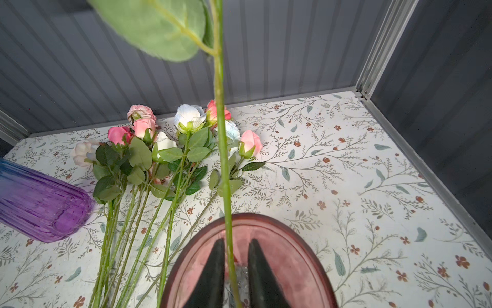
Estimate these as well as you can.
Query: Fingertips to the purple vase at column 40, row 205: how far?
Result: About 40.5 centimetres.
